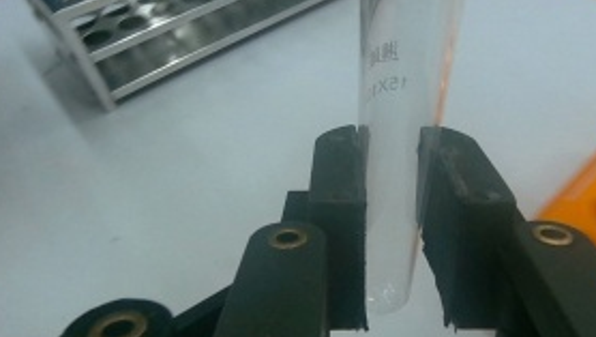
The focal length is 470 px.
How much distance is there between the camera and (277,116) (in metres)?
0.305

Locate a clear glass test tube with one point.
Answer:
(408, 116)

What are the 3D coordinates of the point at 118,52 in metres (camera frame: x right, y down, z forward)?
(-0.113, -0.074, 0.314)

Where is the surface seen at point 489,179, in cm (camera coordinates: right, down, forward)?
(3.4, 0.2, 8.0)

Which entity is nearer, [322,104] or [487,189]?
[487,189]

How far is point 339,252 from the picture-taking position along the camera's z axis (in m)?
0.078

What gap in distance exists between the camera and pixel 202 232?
250mm

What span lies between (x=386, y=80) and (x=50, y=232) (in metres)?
0.243

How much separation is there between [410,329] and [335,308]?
13.2cm

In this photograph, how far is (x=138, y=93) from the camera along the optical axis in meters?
0.338

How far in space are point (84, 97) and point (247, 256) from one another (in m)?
0.312

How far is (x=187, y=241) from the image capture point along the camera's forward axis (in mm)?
247

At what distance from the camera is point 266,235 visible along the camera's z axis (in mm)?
75

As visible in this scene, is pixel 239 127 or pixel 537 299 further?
pixel 239 127

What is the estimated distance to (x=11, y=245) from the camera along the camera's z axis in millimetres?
262

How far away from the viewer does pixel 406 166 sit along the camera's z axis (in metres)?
0.085

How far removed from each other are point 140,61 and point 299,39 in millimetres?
115

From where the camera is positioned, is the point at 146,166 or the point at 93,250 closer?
the point at 93,250
